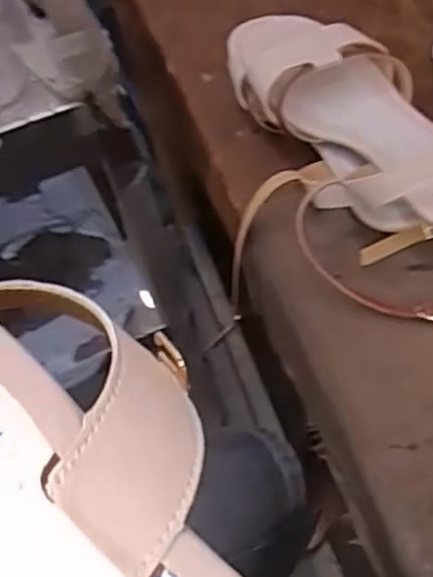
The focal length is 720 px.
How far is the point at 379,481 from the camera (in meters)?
0.360

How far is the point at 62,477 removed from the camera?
145 millimetres

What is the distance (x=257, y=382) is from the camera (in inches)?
42.13

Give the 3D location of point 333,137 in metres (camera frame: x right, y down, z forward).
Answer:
(0.078, -0.101, 0.471)

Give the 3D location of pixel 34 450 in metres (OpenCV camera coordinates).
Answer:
(-0.034, 0.031, 0.144)

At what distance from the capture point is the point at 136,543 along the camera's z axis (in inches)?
5.82

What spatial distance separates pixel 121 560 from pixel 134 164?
0.459 meters

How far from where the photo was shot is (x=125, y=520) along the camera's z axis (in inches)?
5.82

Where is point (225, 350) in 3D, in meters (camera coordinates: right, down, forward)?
(0.015, 0.092, 1.060)

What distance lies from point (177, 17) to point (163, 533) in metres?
0.560

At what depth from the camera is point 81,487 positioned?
0.146 metres

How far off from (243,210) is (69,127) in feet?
0.463

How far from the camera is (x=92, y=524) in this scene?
14.6 cm

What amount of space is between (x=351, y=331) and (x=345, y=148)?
13.2 cm

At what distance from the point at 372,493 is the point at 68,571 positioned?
248mm

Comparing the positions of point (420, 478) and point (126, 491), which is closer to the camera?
point (126, 491)

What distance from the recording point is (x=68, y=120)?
20.43 inches

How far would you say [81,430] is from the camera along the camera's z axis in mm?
148
